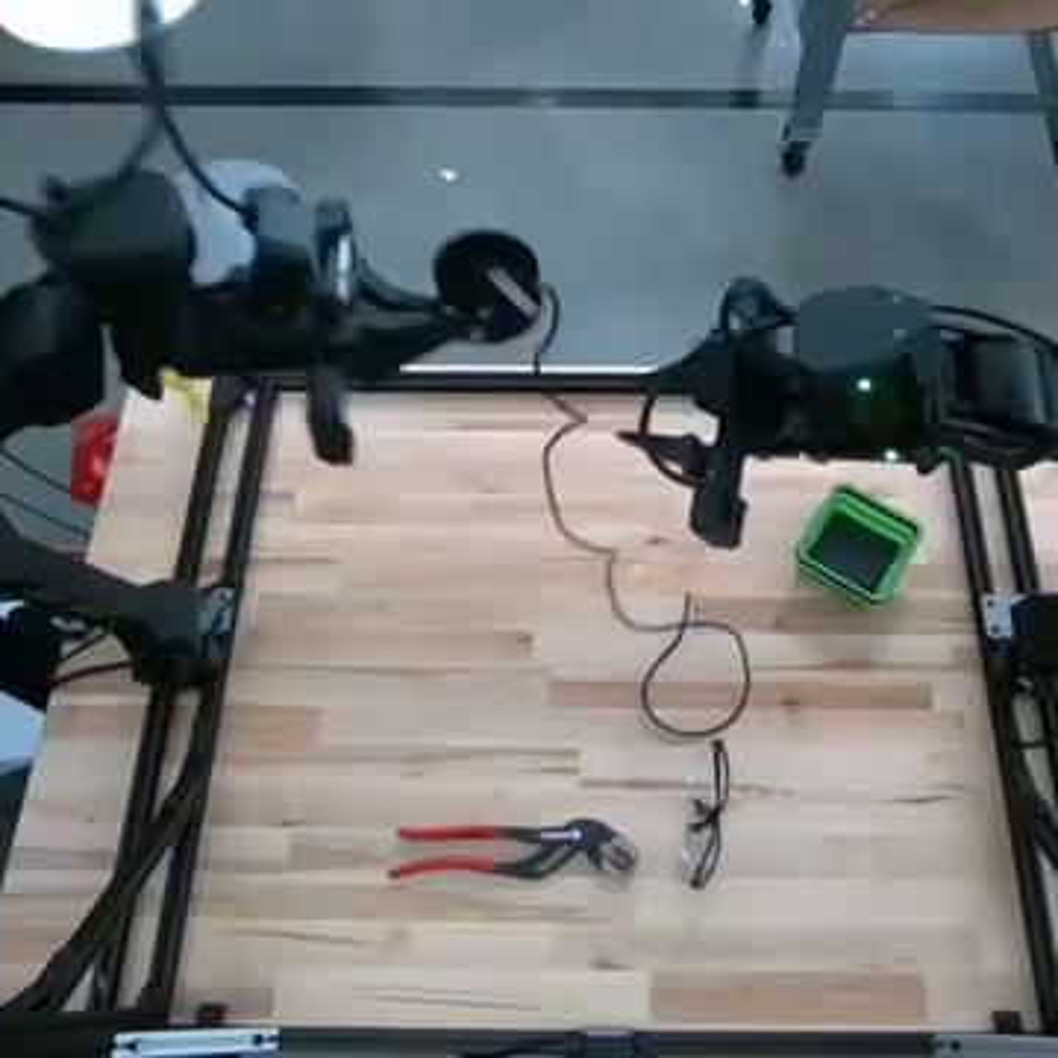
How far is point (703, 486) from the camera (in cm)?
60.6
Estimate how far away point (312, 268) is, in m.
0.52
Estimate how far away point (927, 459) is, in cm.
59.1
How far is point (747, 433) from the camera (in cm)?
55.6
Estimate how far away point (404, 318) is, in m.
0.58
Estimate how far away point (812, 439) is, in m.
0.59
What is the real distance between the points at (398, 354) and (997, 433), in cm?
36.3
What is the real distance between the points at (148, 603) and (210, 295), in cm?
44.6
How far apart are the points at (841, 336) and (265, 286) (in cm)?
32.0
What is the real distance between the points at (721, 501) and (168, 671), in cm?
63.3
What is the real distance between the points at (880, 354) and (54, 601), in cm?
70.0
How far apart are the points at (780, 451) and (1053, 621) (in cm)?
43.4
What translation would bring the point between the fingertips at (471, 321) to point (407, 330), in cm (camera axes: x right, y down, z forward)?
-3.7, 1.0, -2.2
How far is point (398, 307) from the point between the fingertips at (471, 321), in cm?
4.6
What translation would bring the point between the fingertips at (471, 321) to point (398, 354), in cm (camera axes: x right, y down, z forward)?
-4.6, 2.2, -0.6
